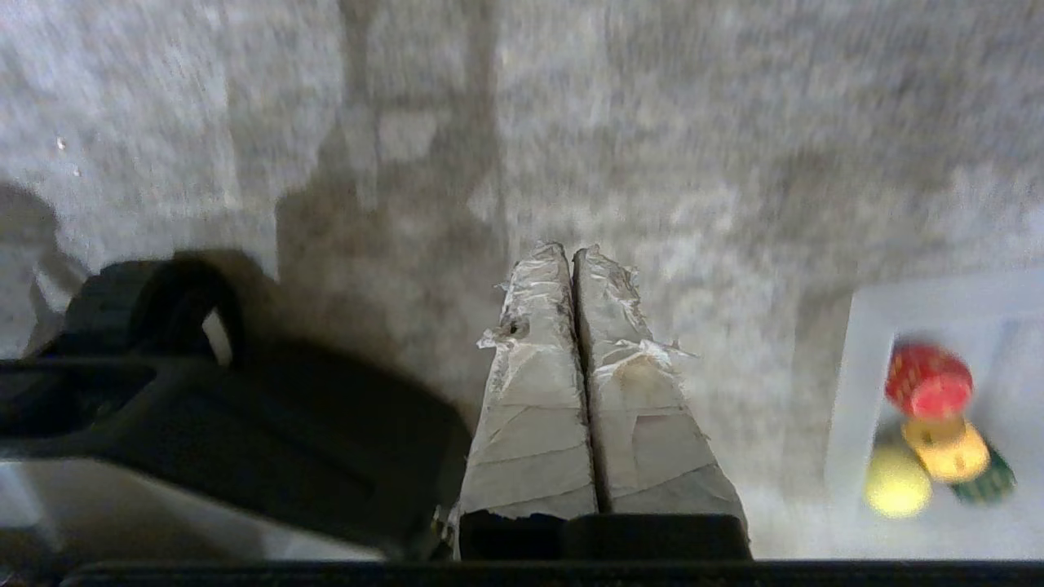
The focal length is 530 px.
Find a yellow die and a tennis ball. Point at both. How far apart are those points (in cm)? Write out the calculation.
Yellow die: pixel (947, 447), depth ~ 47.4 cm
Tennis ball: pixel (895, 486), depth ~ 49.3 cm
Gap across the image ~ 5.4 cm
Depth gap = 49.3 - 47.4 = 1.9 cm
Straight-line distance = sqrt(gap across the image**2 + depth gap**2) = sqrt(5.4**2 + 1.9**2) = 5.7 cm
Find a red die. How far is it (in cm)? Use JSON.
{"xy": [929, 380], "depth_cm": 45.3}
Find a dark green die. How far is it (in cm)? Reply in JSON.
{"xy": [991, 482], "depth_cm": 48.6}
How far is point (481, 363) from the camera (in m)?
0.512
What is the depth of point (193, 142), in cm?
41.6
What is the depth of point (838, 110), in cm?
38.0
